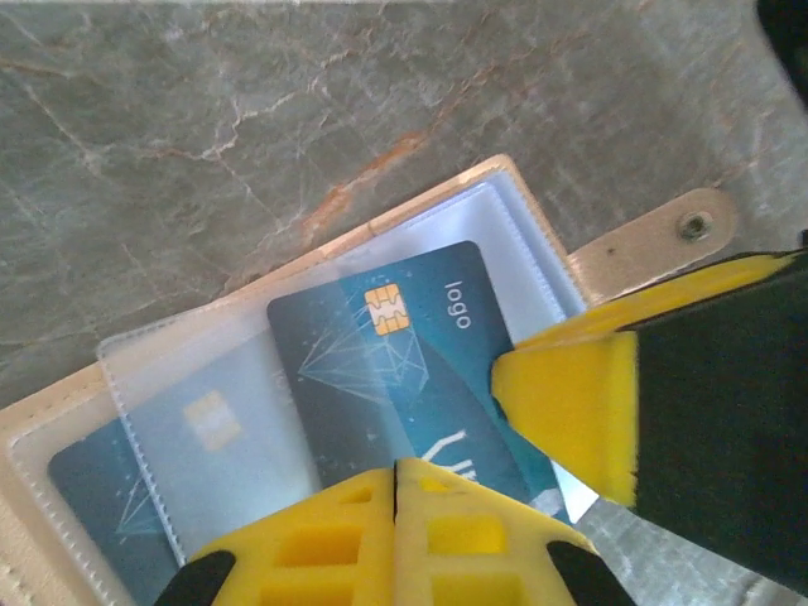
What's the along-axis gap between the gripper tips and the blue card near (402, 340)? 1.3 inches
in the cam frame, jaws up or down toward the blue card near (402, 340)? Up
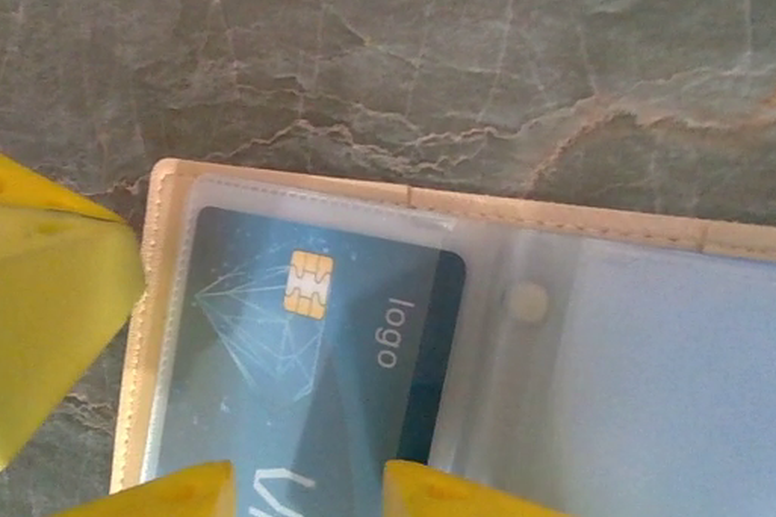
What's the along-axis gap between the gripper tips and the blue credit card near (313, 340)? 0.8 inches
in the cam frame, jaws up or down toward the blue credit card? Up
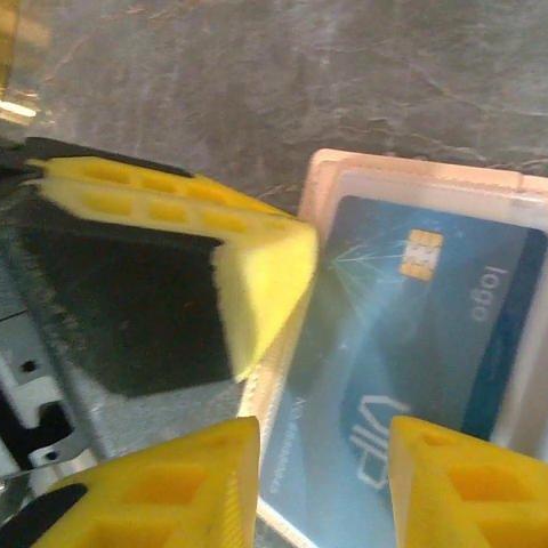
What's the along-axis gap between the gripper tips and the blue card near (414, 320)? 0.7 inches
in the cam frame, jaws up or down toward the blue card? Up
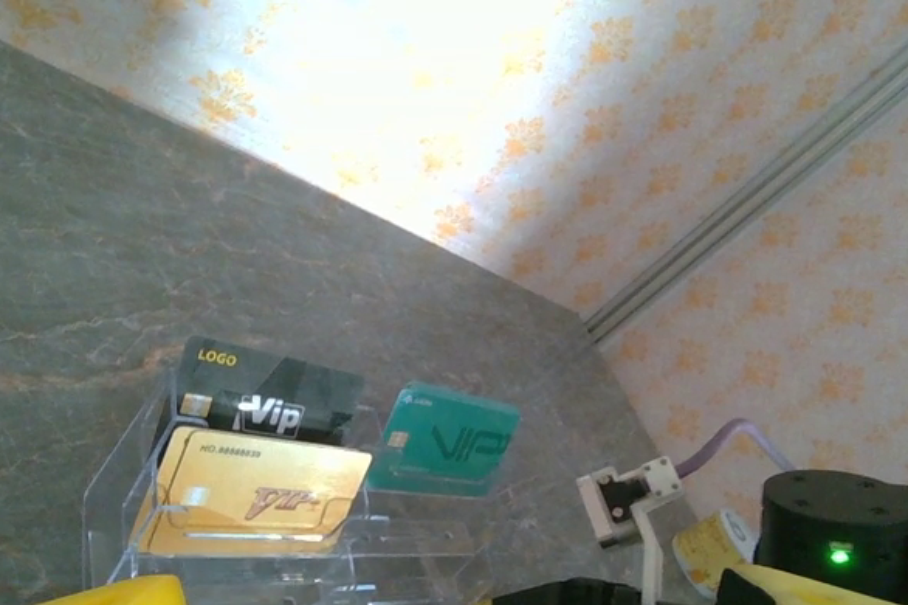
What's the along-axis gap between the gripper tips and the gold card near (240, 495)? 5.2 inches
